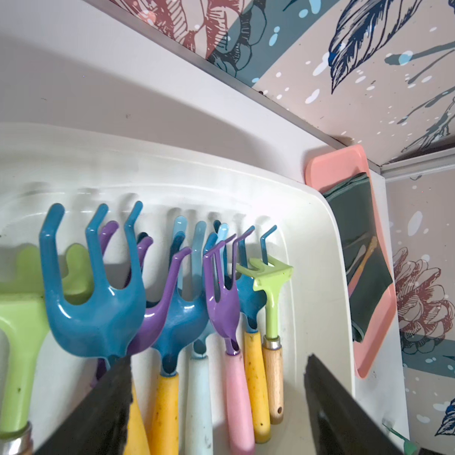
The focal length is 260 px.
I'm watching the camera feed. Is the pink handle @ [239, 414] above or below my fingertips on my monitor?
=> below
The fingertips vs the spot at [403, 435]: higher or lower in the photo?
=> higher
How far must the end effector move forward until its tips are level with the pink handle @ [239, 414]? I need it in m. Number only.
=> 0.077
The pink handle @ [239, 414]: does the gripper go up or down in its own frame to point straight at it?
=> down
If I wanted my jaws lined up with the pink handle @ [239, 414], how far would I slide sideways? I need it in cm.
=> right by 2.0
